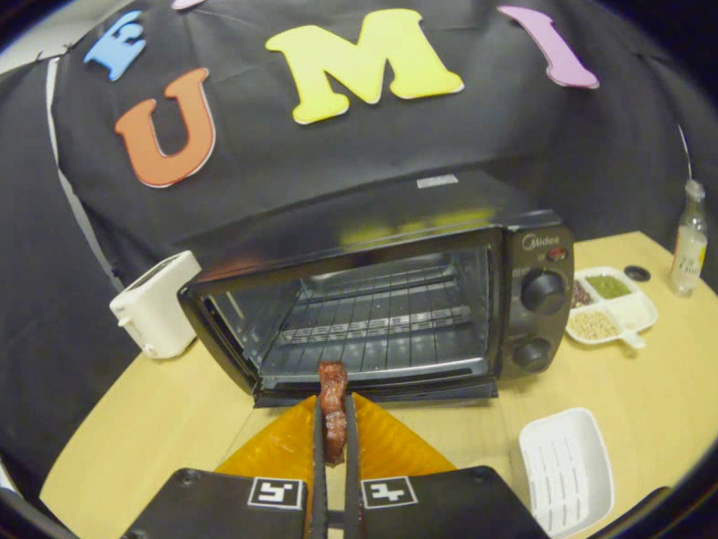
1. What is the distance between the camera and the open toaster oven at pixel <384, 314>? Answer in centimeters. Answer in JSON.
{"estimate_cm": 39.1}
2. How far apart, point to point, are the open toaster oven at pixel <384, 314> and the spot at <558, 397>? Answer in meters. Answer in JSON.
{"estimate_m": 0.256}
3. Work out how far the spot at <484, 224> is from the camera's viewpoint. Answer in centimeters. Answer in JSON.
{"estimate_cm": 19.7}
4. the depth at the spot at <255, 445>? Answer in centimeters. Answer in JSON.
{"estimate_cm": 8.7}
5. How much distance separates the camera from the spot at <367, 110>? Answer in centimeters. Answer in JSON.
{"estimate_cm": 49.9}
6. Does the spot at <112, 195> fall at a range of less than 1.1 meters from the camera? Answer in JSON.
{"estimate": true}
